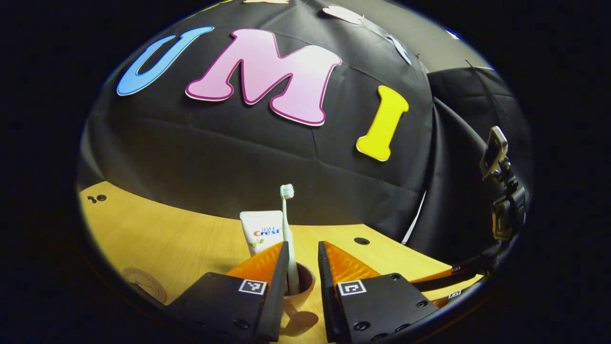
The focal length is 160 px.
How far is the white toothpaste tube at <261, 231> from me, looking through this camera? No need to be exact. Roughly 14 centimetres from the viewpoint.
Can you tell me whether point <212, 138> or point <427, 183> is closer to the camera? Point <212, 138>, it seems.
When you look at this photo, can you tell me which of the two, point <204, 137> or point <360, 192>, is positioned farther away from the camera that took it? point <360, 192>
depth from camera for point <363, 152>
No need to be exact. It's 47 centimetres away.
Tell which is farther away: point <282, 234> or point <294, 74>. Point <294, 74>, I'd say.
